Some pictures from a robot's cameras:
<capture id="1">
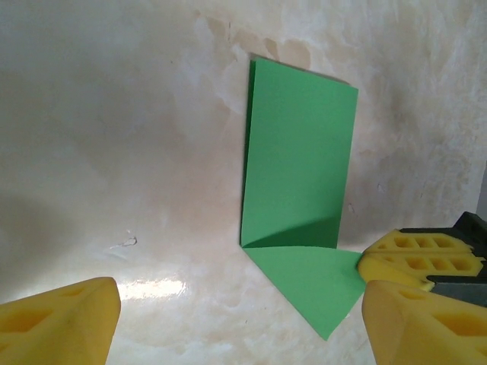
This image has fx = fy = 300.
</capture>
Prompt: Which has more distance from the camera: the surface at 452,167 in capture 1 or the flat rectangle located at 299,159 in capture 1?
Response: surface at 452,167 in capture 1

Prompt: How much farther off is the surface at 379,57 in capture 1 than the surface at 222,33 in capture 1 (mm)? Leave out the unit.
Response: 98

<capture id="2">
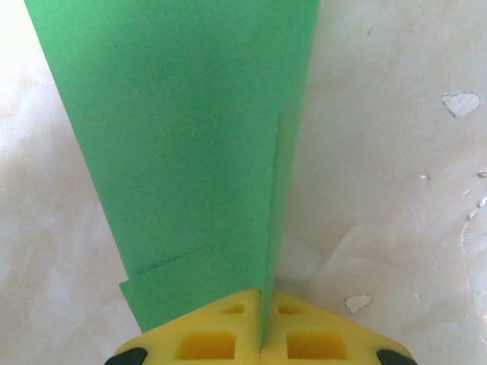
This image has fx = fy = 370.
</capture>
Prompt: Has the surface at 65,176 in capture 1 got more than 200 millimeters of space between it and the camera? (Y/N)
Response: N.

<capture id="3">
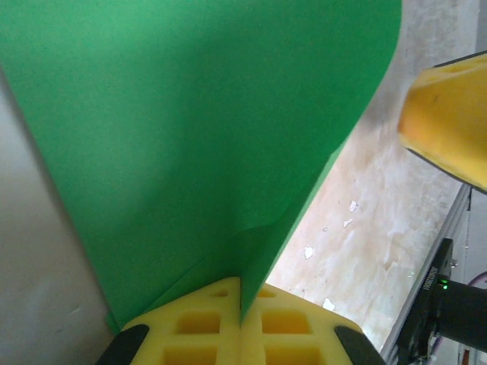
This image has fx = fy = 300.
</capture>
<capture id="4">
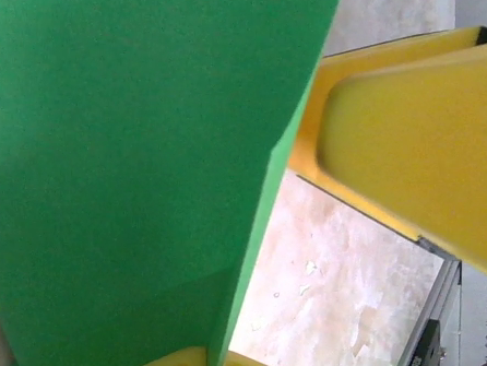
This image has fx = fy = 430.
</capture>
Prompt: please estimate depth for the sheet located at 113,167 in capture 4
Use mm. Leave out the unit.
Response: 82

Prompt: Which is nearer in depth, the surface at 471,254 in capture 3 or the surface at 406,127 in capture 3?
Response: surface at 406,127 in capture 3

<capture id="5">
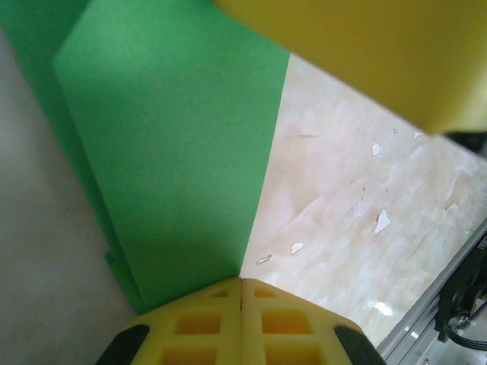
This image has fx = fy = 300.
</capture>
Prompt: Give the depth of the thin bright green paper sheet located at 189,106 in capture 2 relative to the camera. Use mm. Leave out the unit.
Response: 102

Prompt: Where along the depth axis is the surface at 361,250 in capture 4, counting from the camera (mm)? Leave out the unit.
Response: 255

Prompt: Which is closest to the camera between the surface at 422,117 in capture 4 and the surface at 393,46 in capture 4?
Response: surface at 422,117 in capture 4

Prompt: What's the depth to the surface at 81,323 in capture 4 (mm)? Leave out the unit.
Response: 83

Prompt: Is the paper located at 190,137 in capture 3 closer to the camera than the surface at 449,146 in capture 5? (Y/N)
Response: Y.

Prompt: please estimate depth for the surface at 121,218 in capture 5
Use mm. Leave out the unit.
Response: 63

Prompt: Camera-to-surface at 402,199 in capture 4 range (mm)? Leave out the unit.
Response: 65

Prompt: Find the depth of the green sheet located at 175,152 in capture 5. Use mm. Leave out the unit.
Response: 65

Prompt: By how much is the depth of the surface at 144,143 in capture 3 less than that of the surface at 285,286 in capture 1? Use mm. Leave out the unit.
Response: 122

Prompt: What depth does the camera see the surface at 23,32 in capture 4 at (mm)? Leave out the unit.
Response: 72

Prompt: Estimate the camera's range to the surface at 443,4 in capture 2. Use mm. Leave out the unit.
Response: 86

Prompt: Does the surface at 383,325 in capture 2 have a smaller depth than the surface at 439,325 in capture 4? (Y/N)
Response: Y.

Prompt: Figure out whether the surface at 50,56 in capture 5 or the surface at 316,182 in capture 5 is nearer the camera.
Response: surface at 50,56 in capture 5

